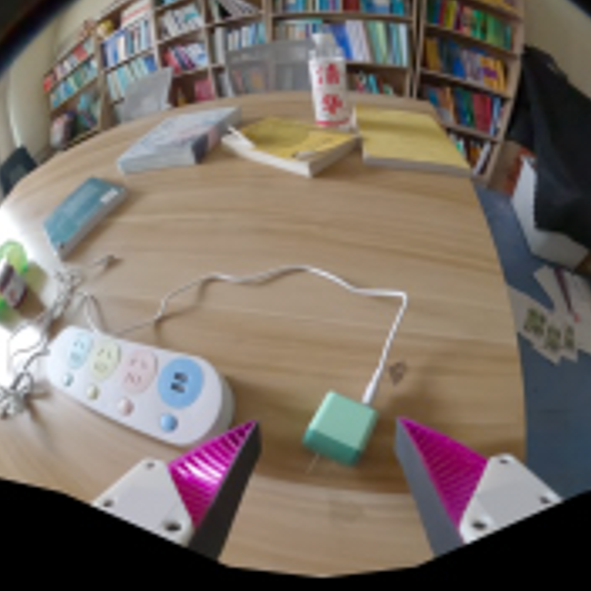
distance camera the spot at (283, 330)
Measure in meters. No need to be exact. Approximately 0.26 meters.
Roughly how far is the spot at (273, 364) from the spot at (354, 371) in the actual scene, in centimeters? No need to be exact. It's about 7 centimeters.
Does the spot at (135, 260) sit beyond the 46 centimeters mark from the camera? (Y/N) N
